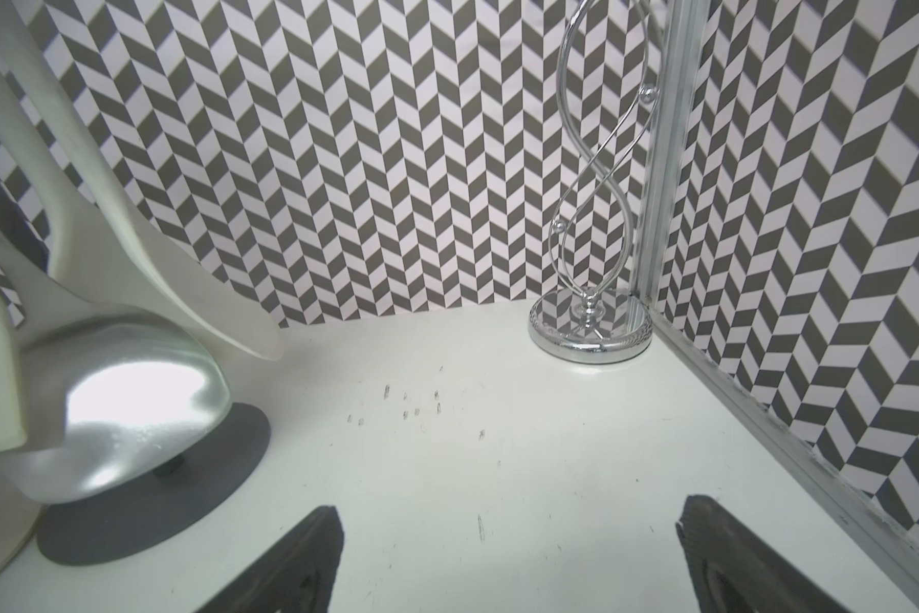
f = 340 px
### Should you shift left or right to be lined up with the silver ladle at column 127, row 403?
Left.

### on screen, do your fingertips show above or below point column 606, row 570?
Above.

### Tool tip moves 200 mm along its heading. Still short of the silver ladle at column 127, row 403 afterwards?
No.

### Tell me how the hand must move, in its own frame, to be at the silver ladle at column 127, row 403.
Left 217 mm / down 46 mm / forward 98 mm.

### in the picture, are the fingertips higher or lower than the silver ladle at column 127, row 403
Lower.

